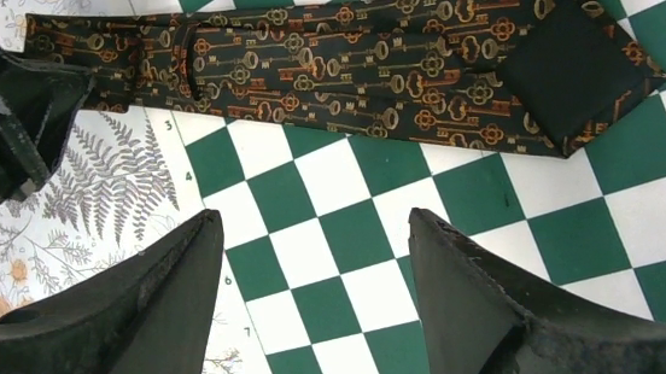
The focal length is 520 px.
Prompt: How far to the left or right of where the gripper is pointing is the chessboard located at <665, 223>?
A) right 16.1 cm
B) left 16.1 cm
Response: A

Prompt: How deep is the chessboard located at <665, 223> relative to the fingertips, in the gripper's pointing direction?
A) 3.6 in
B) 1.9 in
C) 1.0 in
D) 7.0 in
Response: B

